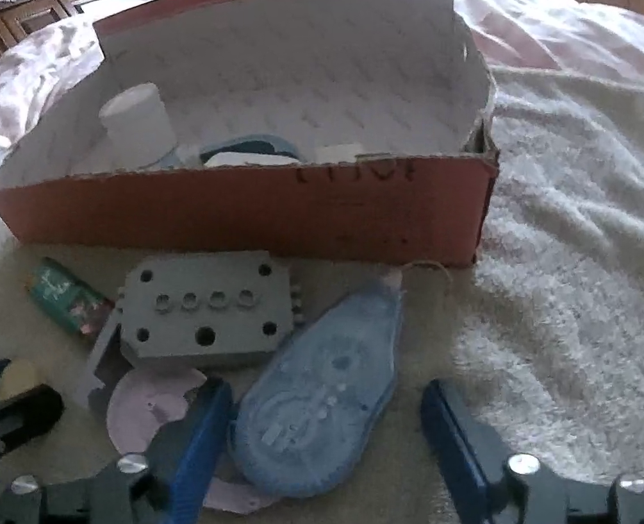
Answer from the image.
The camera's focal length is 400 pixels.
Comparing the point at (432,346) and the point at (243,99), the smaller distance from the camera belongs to the point at (432,346).
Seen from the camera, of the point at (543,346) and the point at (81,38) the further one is the point at (81,38).
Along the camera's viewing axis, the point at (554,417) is 10.4 cm out.
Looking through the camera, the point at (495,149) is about 11.3 cm away.
